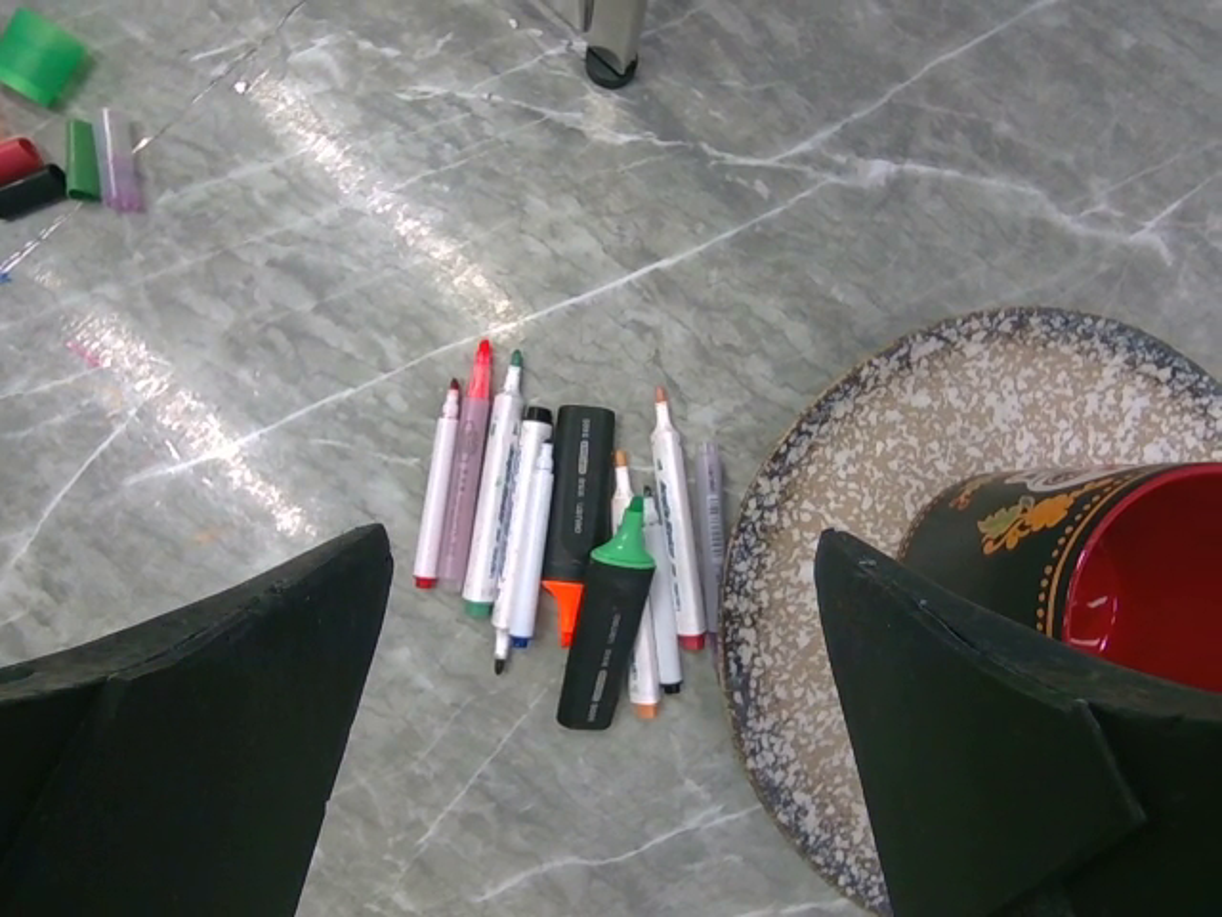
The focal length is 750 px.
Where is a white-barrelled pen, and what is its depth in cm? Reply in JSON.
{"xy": [447, 425], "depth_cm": 31.1}
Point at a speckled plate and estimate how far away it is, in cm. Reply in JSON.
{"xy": [1016, 386], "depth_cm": 33.3}
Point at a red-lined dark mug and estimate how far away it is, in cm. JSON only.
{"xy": [1142, 549], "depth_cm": 28.5}
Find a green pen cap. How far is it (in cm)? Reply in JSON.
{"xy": [41, 56], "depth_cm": 30.1}
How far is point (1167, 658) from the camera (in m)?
0.282
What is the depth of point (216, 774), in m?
0.090
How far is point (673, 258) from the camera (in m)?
0.331
